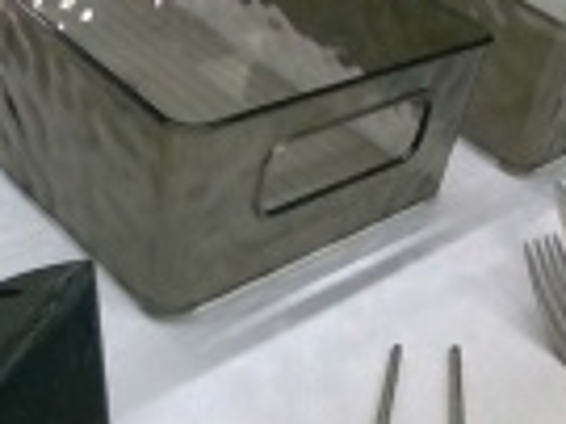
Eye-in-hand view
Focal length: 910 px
Input: What depth does the camera see pixel <350, 308> at? Answer in millimetres.
Output: ~326 mm
Input: What is the true 3D distance from pixel <337, 107> to pixel <496, 165>? Answer in millimetres.
Output: ~148 mm
Input: Distance of pixel <140, 337> relative to pixel <350, 308>? Answer in millimetres.
Output: ~75 mm
